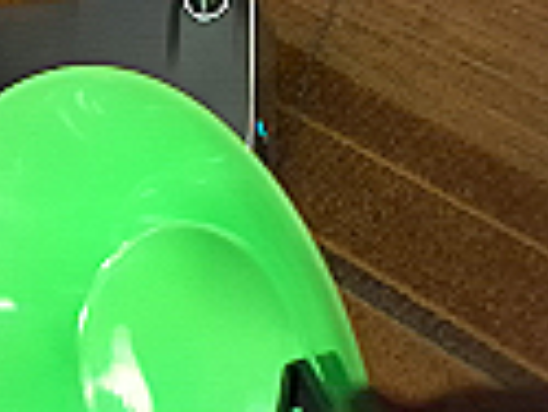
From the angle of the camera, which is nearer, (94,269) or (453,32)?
(94,269)

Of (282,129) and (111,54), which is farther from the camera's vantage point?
(282,129)

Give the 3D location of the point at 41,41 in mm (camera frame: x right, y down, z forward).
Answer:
(-315, -224, 520)

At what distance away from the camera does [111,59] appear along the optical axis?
1.665 feet

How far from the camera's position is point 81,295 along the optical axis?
190 mm

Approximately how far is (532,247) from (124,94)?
0.722m

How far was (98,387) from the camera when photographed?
0.600 feet

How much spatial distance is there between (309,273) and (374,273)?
23.37 inches

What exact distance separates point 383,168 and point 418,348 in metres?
0.311

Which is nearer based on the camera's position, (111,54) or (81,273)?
(81,273)

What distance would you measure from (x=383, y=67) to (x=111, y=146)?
656 millimetres

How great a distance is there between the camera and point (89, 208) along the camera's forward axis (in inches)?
7.08

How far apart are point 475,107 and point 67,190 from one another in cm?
70.5

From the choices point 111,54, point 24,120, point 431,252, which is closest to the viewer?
point 24,120

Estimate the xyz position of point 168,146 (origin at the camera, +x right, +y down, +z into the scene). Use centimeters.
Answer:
(-4.3, -2.4, 15.9)

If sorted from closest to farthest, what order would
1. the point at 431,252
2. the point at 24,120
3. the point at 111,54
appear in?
the point at 24,120, the point at 111,54, the point at 431,252

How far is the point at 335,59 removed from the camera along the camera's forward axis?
73.3 centimetres

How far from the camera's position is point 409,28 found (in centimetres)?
72.9

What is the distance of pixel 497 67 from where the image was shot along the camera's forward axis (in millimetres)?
705

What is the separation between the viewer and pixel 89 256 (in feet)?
0.615

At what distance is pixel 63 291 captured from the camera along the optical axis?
0.610ft

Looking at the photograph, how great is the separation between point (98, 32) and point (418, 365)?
709 millimetres

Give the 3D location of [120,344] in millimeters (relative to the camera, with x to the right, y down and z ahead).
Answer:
(-73, 66, 184)
